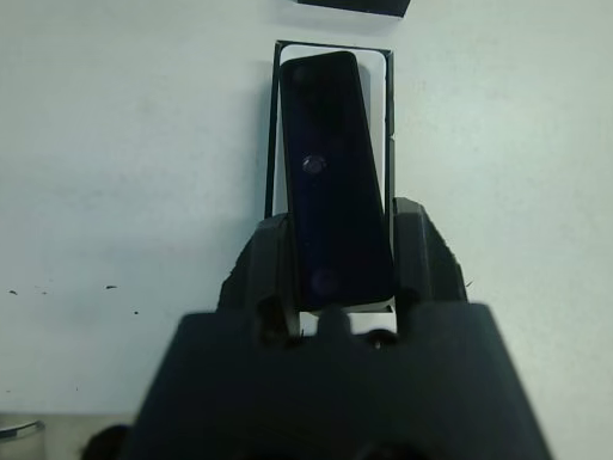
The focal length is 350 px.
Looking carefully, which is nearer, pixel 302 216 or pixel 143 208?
pixel 302 216

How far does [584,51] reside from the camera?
6.64 inches

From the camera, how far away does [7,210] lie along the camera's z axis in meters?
0.156

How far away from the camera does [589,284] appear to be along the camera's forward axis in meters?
0.148

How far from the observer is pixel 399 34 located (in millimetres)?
170

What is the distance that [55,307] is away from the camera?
0.150 m

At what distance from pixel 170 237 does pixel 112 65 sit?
83 mm

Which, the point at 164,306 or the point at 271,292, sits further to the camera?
the point at 164,306

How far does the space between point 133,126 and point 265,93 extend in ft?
0.193

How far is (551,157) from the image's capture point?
0.159m

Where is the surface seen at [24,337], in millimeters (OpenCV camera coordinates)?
(-109, 42, 148)

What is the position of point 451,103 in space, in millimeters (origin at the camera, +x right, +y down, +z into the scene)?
(69, -61, 164)

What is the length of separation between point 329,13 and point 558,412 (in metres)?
0.209

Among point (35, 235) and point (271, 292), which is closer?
point (271, 292)

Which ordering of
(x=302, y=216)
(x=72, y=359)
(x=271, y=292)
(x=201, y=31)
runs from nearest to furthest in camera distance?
1. (x=271, y=292)
2. (x=302, y=216)
3. (x=72, y=359)
4. (x=201, y=31)

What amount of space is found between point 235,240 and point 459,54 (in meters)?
0.140

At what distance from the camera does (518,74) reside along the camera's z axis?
16.6cm

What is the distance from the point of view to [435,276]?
79 millimetres

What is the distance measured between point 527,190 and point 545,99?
1.94 inches

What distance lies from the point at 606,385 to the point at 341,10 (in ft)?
0.693

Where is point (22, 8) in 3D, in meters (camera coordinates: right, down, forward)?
(-0.130, -0.101, 0.171)

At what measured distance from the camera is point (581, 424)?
0.456ft

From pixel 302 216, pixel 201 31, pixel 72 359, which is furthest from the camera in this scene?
pixel 201 31
